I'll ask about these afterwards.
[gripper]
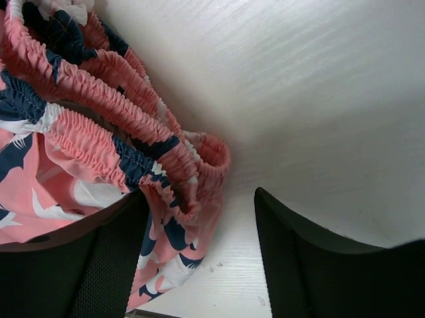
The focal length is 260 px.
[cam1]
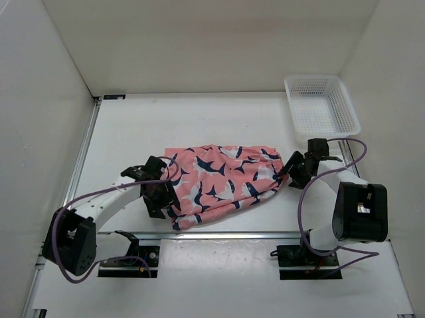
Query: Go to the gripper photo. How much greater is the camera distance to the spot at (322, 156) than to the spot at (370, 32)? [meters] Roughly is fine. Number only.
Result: 0.03
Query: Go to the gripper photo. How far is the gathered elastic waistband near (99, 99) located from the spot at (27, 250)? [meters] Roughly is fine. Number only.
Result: 0.07
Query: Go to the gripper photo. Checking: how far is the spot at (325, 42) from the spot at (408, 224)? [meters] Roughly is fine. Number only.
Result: 0.10
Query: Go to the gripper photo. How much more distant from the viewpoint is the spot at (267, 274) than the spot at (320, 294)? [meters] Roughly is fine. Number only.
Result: 0.06
